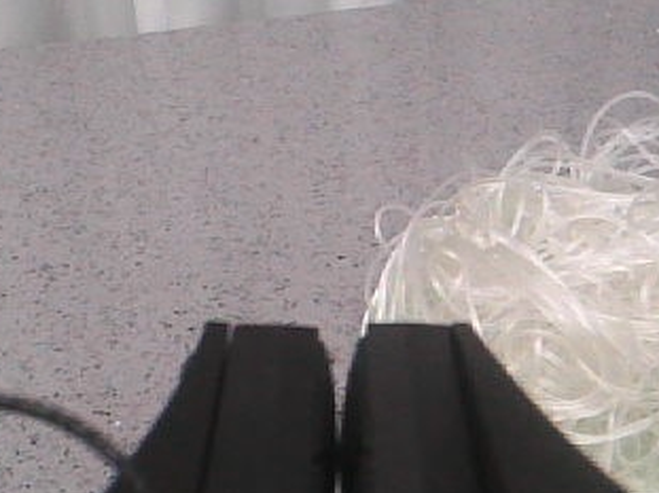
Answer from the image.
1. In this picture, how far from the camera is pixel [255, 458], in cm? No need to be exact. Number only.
10
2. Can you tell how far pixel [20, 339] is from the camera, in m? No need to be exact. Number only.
0.41
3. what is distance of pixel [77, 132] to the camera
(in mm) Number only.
547
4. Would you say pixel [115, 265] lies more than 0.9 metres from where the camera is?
Nope
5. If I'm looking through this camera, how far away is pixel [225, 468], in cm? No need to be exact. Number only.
9
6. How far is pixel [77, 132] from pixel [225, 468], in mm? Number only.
476
